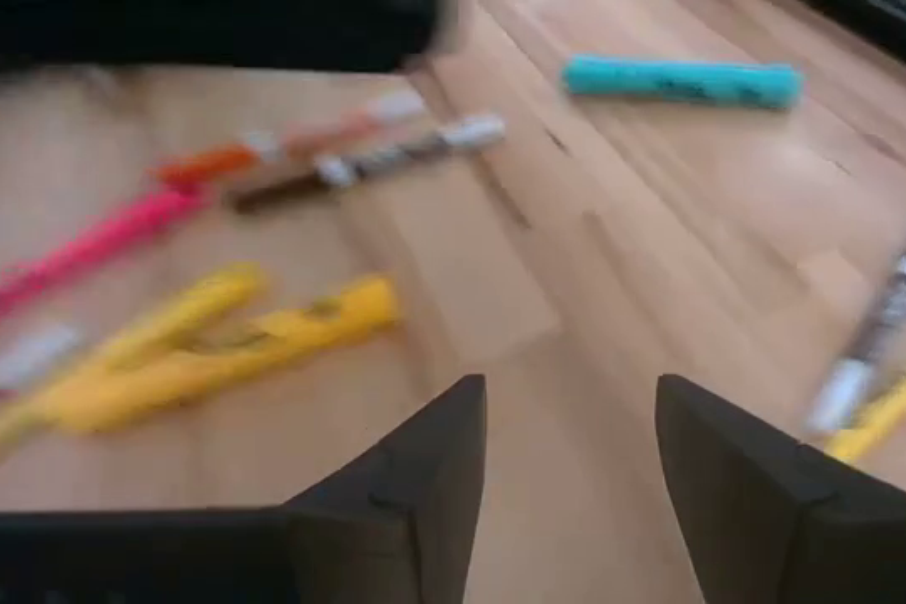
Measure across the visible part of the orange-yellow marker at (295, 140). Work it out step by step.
Actual size ≈ 13.4 cm
Opposite edges: (158, 178), (423, 105)
Size in the image = √((423 − 158)² + (178 − 105)²) = 275 px
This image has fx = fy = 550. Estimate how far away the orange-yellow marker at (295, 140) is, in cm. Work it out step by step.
Depth = focal length × actual size ÷ size in the image = 550 × 13.4 ÷ 275 = 26.8 cm
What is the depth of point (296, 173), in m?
0.263
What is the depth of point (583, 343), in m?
0.205
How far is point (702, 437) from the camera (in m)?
0.085
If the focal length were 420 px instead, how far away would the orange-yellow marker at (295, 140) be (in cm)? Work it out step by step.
Depth = focal length × actual size ÷ size in the image = 420 × 13.4 ÷ 275 = 20.5 cm
